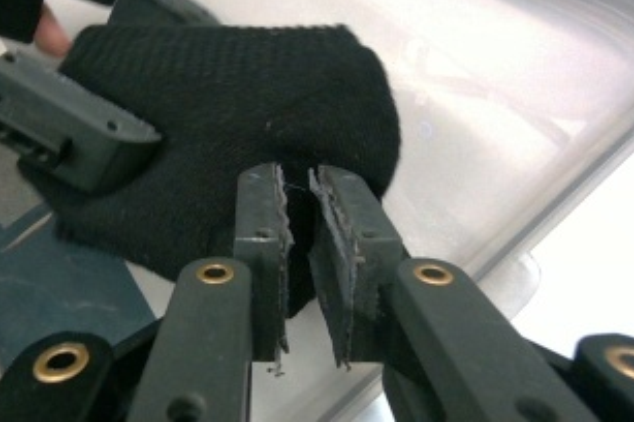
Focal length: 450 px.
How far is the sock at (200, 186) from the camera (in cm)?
11.0
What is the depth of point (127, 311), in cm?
12.7
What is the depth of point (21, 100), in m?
0.09
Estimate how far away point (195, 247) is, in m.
0.10
